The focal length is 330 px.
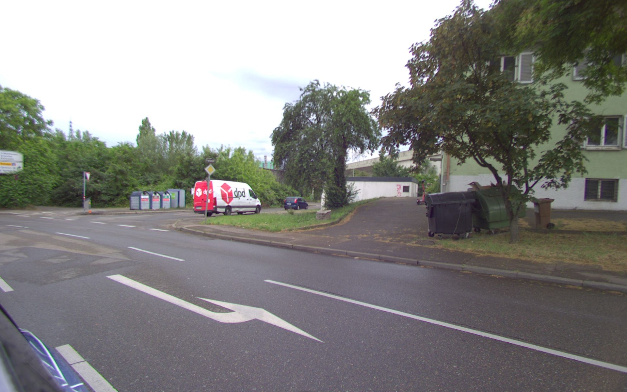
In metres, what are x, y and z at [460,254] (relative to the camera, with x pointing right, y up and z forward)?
(3.85, -1.46, 8.24)

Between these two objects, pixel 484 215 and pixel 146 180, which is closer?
pixel 484 215

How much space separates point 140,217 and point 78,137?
3081cm

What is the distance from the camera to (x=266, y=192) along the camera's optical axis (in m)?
44.2

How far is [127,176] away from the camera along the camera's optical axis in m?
35.7

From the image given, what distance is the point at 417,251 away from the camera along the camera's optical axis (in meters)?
8.70

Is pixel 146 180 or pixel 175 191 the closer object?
pixel 175 191

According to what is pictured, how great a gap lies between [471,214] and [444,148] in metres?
2.92

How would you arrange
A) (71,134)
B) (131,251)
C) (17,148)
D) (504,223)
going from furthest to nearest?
1. (71,134)
2. (17,148)
3. (504,223)
4. (131,251)

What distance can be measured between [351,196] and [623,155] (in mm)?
11911

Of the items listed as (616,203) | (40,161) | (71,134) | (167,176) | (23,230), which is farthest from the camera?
(71,134)

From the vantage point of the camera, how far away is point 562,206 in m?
14.2

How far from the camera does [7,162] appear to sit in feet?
88.3

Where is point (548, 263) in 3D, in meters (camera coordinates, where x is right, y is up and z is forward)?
(5.19, -1.45, 7.06)

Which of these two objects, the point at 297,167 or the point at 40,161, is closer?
the point at 297,167

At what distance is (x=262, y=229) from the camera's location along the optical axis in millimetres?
13607

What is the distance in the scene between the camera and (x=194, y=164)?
121ft

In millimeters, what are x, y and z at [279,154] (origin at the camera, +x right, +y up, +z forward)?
(-1596, 2171, 17777)

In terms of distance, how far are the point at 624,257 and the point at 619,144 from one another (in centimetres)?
926

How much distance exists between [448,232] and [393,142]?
3313mm

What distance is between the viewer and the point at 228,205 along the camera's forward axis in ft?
78.1

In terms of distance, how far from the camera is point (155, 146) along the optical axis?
4317 cm

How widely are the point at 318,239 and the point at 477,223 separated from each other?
517 centimetres
